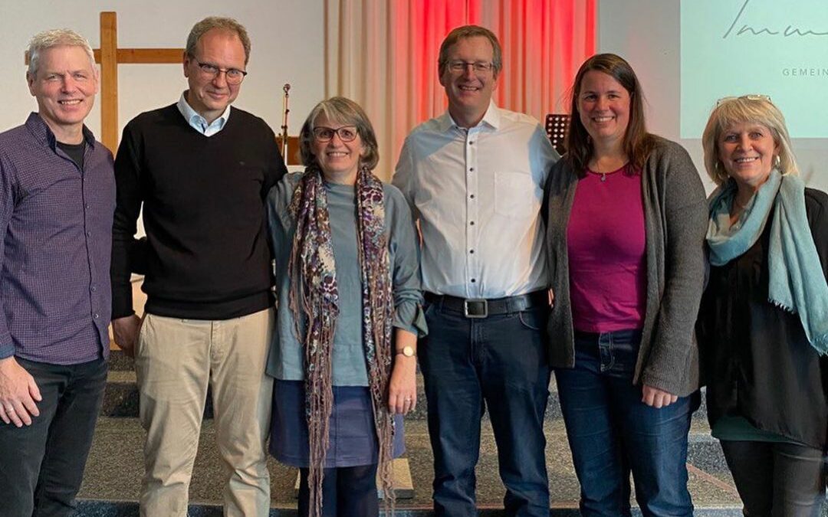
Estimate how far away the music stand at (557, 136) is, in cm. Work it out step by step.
Edges: (564, 113), (560, 155)
True size ≈ 22.4 cm
Size in pixels = √((564 − 560)² + (155 − 113)²) = 42 px
Focal length ≈ 800 px
Distance from the camera = focal length × true size ÷ size in pixels = 800 × 22.4 ÷ 42 = 426.7 cm
